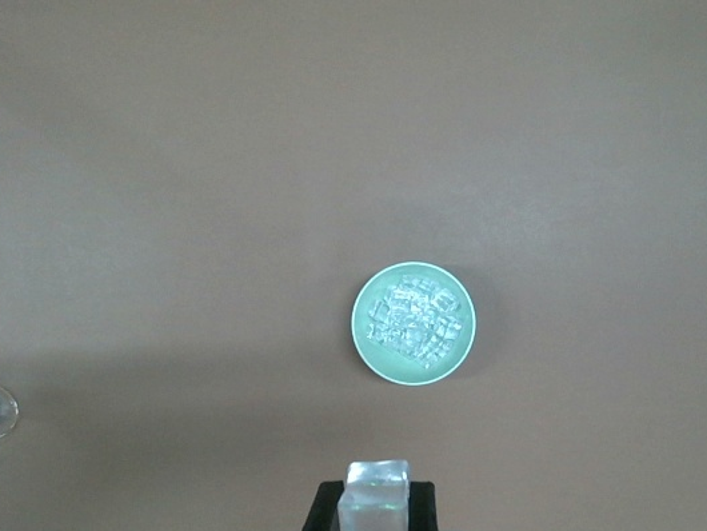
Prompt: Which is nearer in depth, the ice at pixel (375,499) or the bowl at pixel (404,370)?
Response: The ice

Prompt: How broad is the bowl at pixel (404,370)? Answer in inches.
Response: 5.4 inches

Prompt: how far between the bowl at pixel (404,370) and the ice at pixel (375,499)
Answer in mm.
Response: 452 millimetres

